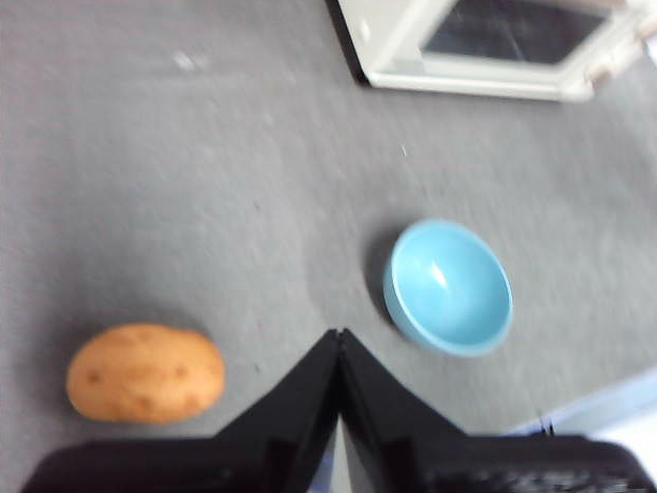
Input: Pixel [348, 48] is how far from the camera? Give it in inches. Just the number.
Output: 22.5
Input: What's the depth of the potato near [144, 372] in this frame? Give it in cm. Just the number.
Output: 28.8
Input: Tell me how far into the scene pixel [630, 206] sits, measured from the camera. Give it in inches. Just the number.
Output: 25.4
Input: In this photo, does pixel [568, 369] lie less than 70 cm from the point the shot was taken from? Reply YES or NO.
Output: YES
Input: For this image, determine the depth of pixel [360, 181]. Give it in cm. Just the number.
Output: 49.1
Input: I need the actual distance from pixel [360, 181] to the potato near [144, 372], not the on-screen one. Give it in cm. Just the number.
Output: 28.6
